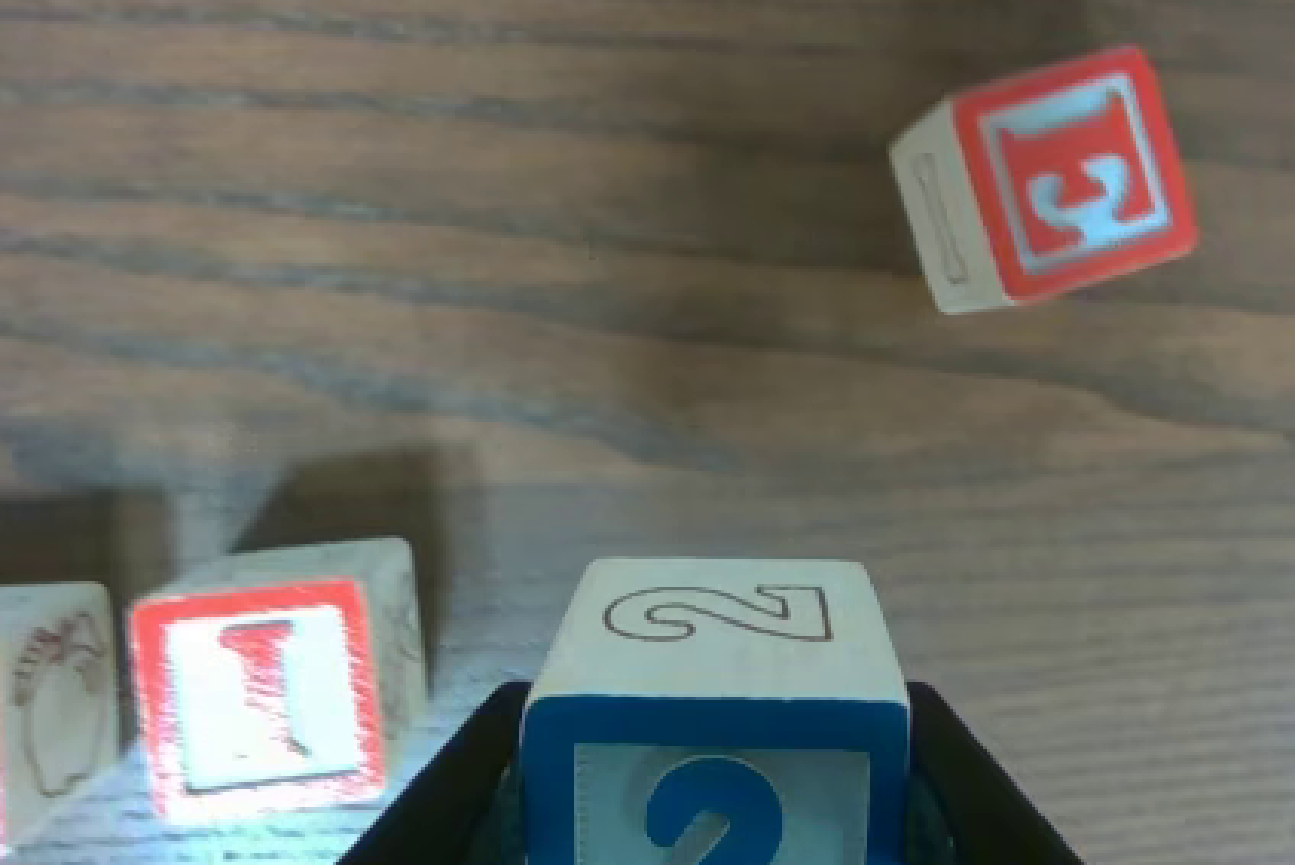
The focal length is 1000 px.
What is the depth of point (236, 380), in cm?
15.7
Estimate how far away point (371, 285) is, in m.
0.158
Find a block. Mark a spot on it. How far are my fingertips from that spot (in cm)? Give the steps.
Where the fingertips would meet: pixel (693, 738), depth ~ 9.5 cm
Block: pixel (713, 735), depth ~ 7.5 cm
Ahead = object depth - fingertip depth = 7.5 - 9.5 = -2.0 cm
Right of the fingertips ~ 0.2 cm
Down from the fingertips ~ -0.8 cm
Distance = sqrt(ahead**2 + right**2 + down**2) = sqrt((-2.0)**2 + 0.2**2 + (-0.8)**2) = 2.2 cm
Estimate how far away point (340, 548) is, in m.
0.152
